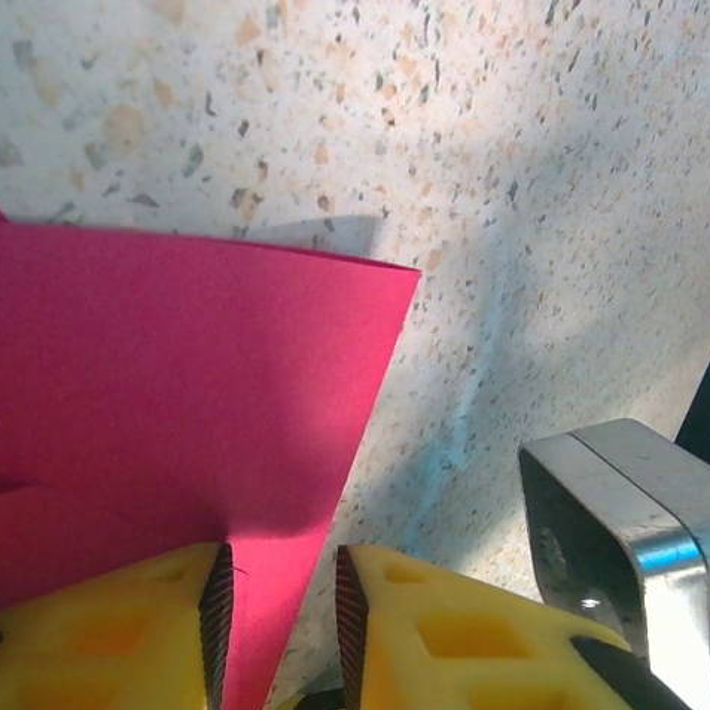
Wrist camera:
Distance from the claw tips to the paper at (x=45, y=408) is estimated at 50 mm.
